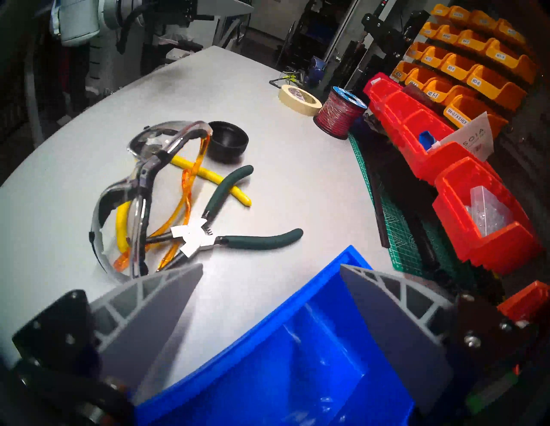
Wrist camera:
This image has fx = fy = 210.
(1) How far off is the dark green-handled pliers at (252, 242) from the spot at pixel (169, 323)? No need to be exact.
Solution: The spot at pixel (169, 323) and the dark green-handled pliers at (252, 242) sit about 5 inches from each other.
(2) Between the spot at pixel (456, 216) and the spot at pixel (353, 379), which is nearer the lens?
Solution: Of the spot at pixel (456, 216) and the spot at pixel (353, 379), the one nearer the lens is the spot at pixel (353, 379).
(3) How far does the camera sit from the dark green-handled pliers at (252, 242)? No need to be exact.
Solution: Measured from the camera, the dark green-handled pliers at (252, 242) is 8 inches away.
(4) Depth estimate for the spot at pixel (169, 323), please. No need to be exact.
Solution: The spot at pixel (169, 323) has a depth from the camera of 3 inches.
